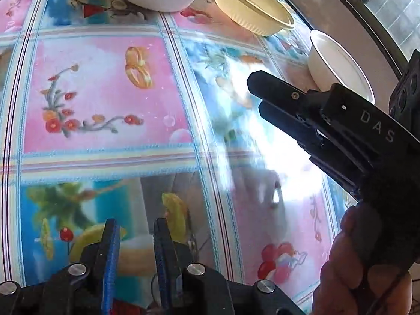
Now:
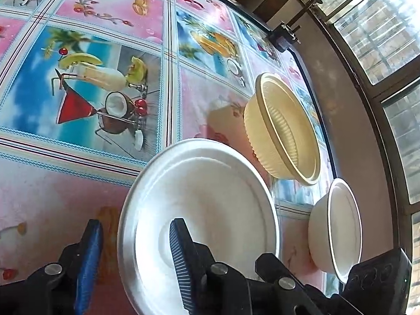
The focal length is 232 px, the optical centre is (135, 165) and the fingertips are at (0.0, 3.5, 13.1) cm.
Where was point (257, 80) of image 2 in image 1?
out of view
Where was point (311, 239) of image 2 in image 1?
[316, 79]
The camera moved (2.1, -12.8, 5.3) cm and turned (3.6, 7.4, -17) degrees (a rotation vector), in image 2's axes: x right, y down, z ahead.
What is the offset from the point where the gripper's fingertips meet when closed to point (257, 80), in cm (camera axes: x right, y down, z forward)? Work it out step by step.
In image 1: out of view, so can't triangulate
Estimated depth ≈ 21.0 cm
Right of the camera ≈ 13.0 cm
Down from the camera ≈ -9.0 cm
Offset = (right, down, depth) − fingertips = (13.0, -9.0, 21.0) − (0.0, 3.5, 13.1) = (13.0, -12.5, 7.9) cm
Between the fingers? no
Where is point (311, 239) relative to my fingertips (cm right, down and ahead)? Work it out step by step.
In image 1: (316, 79)
Lens distortion: too large to triangulate
Estimated depth ≈ 22.8 cm
Right of the camera ≈ 23.3 cm
Down from the camera ≈ 9.8 cm
Offset = (right, down, depth) − fingertips = (23.3, 9.8, 22.8) − (0.0, 3.5, 13.1) = (23.3, 6.3, 9.7) cm
Between the fingers? no
